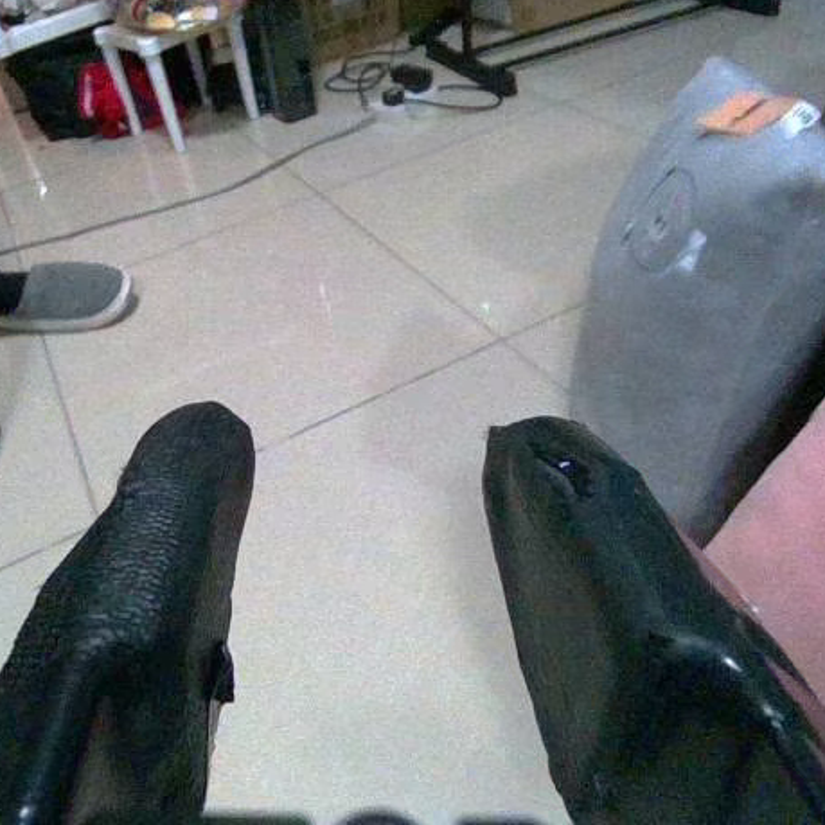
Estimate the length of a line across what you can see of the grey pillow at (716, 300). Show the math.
Real size: about 19.0 cm
Endpoints: (600, 237), (813, 353)
Size in the image = sqrt((813 - 600)^2 + (353 - 237)^2) = 243 px
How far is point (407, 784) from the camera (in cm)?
61.6
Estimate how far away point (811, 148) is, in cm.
45.9
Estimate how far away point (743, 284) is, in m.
0.489
